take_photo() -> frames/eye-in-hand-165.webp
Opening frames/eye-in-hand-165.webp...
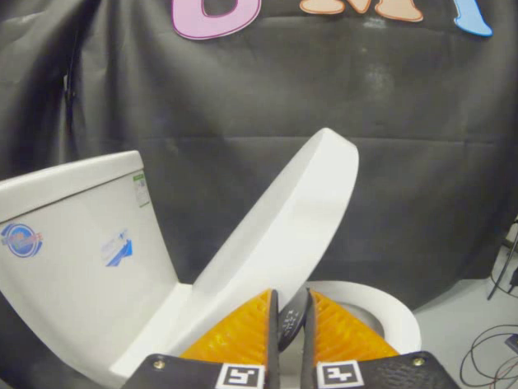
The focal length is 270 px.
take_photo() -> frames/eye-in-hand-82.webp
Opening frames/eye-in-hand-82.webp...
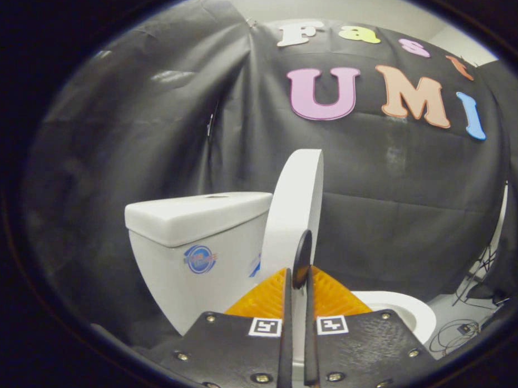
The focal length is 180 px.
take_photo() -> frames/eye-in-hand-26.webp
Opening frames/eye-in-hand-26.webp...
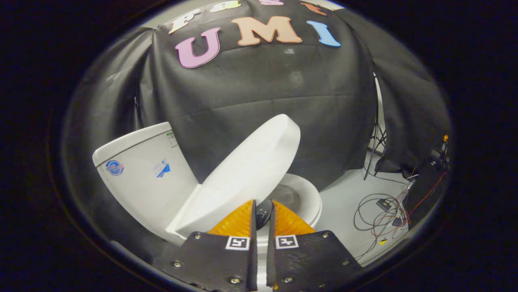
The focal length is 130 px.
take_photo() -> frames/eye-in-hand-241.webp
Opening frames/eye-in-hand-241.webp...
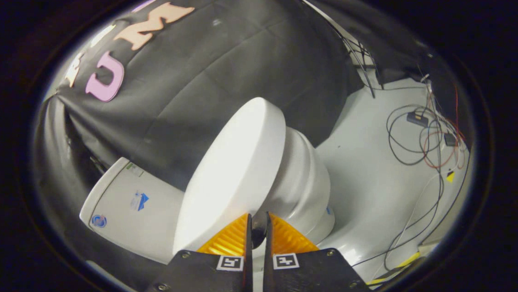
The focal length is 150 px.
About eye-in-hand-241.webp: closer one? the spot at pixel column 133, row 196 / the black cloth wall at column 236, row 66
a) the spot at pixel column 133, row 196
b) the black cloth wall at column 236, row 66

a

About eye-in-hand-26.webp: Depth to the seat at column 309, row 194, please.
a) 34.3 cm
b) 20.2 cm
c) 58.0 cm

a

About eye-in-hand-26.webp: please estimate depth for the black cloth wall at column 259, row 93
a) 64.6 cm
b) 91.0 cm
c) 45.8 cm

a

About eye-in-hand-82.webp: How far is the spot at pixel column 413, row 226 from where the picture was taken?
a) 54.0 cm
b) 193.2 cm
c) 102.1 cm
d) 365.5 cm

a

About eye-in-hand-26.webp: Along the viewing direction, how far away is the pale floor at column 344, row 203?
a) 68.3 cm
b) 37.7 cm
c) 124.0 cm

a

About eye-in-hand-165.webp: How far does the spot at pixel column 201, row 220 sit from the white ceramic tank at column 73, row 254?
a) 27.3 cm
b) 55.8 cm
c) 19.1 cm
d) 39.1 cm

b

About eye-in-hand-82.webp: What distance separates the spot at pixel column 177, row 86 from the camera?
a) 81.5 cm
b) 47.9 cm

b

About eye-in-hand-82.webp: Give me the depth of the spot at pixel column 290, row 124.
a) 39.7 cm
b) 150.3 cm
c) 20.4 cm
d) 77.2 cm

d

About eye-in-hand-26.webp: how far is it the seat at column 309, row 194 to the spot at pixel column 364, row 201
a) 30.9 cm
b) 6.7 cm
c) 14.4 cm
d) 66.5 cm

d

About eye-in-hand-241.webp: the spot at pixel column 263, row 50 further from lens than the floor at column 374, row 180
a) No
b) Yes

b

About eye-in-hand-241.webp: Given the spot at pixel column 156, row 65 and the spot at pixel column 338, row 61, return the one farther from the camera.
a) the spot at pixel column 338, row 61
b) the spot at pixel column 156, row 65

a

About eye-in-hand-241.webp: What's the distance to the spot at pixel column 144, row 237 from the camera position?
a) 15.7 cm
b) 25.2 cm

b

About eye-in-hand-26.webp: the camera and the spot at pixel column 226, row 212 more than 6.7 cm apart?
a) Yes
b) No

a

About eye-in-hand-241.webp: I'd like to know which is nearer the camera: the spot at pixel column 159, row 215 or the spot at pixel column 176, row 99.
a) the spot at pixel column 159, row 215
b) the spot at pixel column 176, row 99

a

